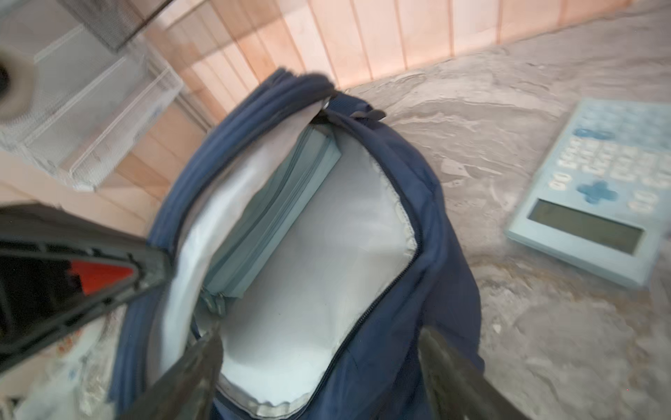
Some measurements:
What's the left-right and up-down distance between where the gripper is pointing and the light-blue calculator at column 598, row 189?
Just 0.226 m right and 0.013 m up.
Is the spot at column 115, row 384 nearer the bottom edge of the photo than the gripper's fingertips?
Yes.
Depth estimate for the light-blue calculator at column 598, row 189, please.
The depth is 0.189 m.
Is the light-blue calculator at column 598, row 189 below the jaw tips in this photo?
No.
